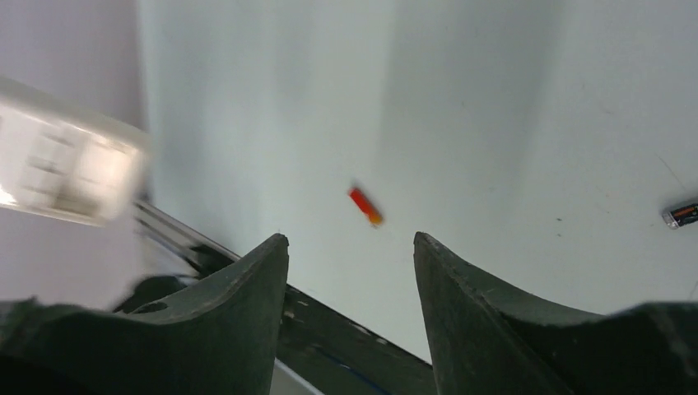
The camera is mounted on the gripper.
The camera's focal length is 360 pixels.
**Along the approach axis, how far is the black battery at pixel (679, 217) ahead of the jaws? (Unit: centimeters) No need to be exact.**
4 cm

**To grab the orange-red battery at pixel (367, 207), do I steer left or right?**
right

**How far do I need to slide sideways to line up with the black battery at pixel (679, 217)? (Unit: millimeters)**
187 mm right

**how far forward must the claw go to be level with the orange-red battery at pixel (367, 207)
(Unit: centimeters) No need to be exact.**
12 cm

